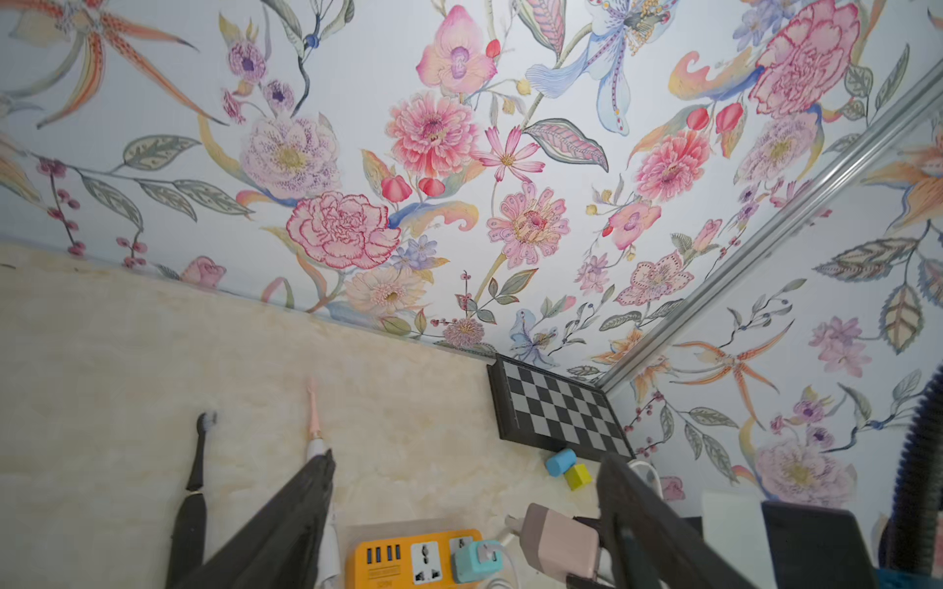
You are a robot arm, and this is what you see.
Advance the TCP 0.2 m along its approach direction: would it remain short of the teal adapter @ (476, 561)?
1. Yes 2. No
2.
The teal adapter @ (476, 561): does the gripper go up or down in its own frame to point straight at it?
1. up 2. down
2.
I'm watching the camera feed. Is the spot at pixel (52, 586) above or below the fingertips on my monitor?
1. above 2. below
2.
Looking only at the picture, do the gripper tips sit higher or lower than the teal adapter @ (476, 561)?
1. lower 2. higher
2.
